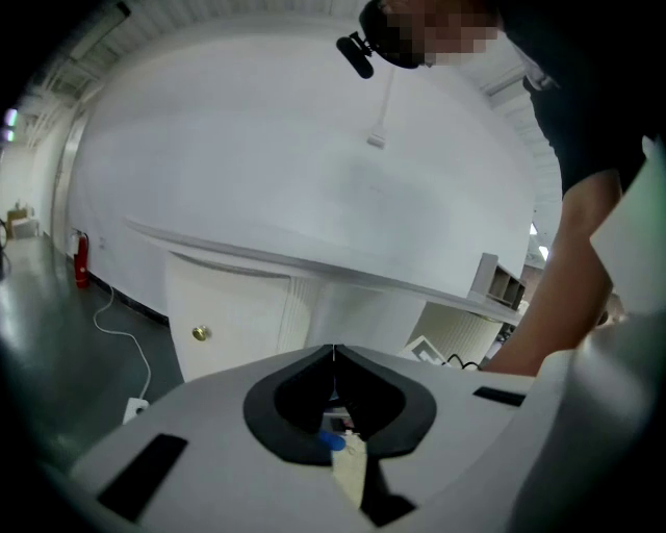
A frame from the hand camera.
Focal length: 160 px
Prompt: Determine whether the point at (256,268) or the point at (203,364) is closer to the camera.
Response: the point at (256,268)

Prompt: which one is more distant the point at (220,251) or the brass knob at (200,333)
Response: the brass knob at (200,333)

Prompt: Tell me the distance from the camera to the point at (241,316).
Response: ~23.4 centimetres

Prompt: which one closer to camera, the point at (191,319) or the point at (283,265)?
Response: the point at (283,265)

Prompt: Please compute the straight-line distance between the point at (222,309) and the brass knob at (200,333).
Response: ~6.2 centimetres

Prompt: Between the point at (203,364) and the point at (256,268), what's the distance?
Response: ~27.6 centimetres

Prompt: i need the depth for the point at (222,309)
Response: ~21.8 centimetres

